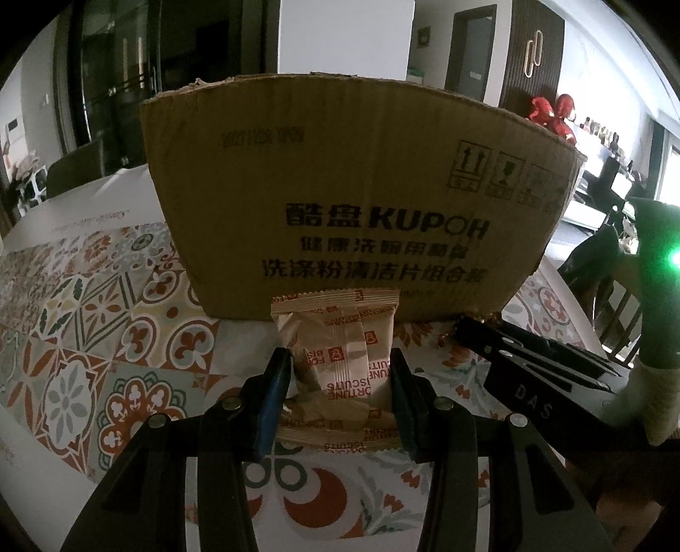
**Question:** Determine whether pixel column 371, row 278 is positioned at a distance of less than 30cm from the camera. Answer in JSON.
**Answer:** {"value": true}

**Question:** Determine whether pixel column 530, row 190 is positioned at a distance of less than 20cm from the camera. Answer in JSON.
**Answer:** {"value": true}

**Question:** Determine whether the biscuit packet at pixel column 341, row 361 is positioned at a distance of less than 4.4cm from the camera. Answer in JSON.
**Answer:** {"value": false}

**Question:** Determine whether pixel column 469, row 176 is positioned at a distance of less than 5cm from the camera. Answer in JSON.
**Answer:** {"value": false}

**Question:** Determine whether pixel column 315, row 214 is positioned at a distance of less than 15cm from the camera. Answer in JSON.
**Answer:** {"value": true}

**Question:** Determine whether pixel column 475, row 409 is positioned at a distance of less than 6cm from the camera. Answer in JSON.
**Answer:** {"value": false}

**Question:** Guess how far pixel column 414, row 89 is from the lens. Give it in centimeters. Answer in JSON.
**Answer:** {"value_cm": 7.1}

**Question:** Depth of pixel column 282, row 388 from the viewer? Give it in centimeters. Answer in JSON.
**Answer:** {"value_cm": 9.3}

